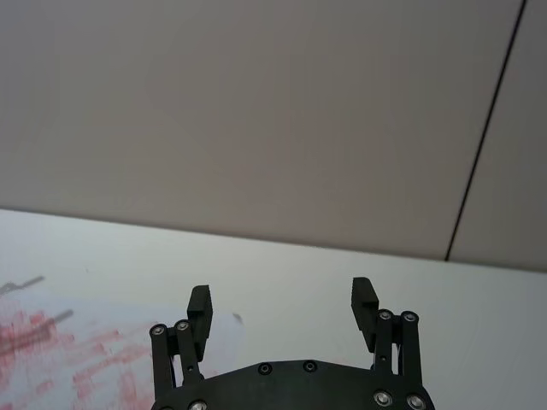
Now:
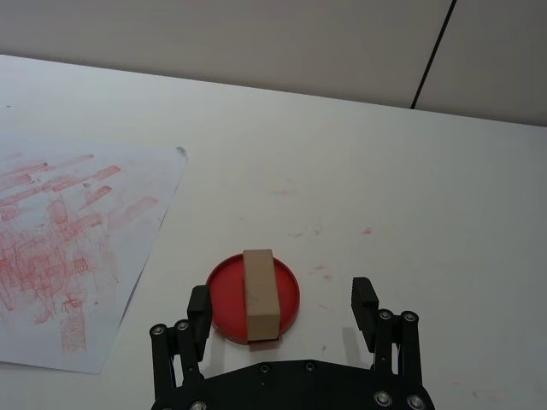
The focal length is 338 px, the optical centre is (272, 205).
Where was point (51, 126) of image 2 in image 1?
[117, 289]
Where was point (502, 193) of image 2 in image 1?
out of view
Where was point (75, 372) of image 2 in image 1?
out of view
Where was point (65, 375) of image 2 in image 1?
out of view
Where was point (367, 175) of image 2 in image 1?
hidden
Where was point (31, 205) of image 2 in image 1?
[95, 378]
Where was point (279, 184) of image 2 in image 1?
[328, 352]
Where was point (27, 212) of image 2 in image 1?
[92, 387]
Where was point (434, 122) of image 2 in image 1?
[471, 277]
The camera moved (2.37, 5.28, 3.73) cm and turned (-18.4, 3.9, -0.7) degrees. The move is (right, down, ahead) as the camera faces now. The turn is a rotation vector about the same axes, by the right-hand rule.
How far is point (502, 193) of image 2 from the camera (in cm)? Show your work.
Same point in image 1: out of view, so can't triangulate
Estimated depth ≈ 32.9 cm
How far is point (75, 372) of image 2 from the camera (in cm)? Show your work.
Same point in image 1: out of view, so can't triangulate
Estimated depth ≈ 19.7 cm
